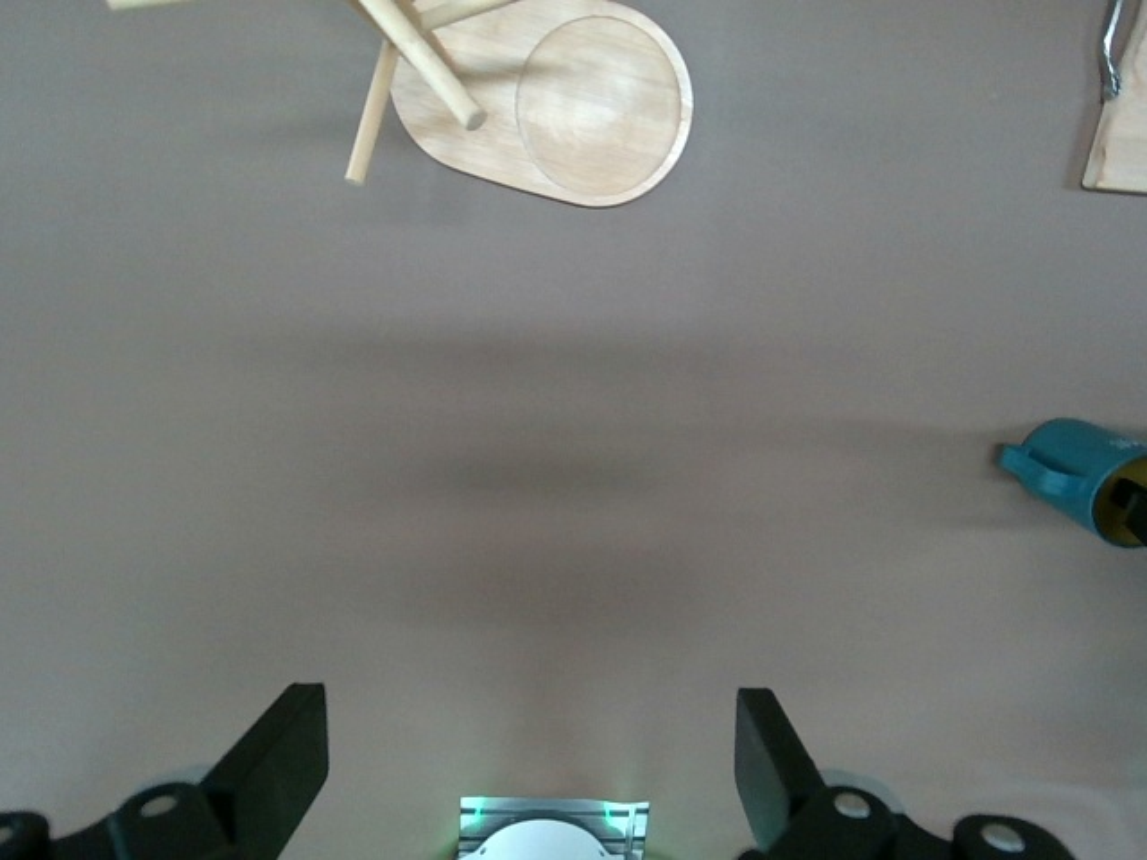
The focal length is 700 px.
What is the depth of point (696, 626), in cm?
64.6
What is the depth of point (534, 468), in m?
0.59
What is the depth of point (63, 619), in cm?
62.3
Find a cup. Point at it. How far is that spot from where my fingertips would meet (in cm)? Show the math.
Where the fingertips would meet: at (535, 700), depth: about 16.4 cm
Cup: at (1086, 475), depth: about 52.7 cm
Forward = object depth - fingertip depth = 52.7 - 16.4 = 36.3 cm
Right of the fingertips: about 39.9 cm
Down from the fingertips: about -3.3 cm
Distance = sqrt(forward^2 + right^2 + down^2) = sqrt(36.3^2 + 39.9^2 + (-3.3)^2) = 54.0 cm
